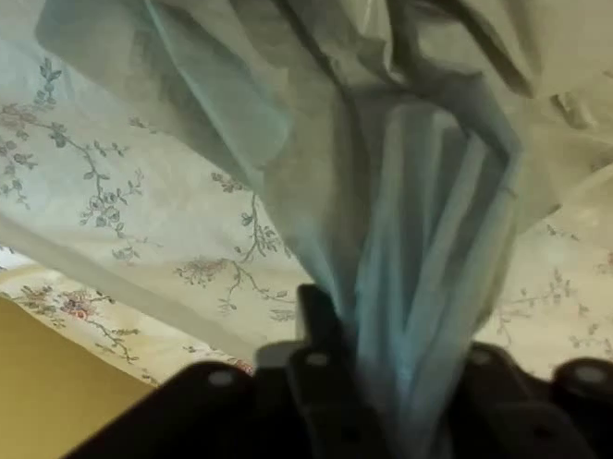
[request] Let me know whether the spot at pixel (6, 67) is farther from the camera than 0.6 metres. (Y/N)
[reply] N
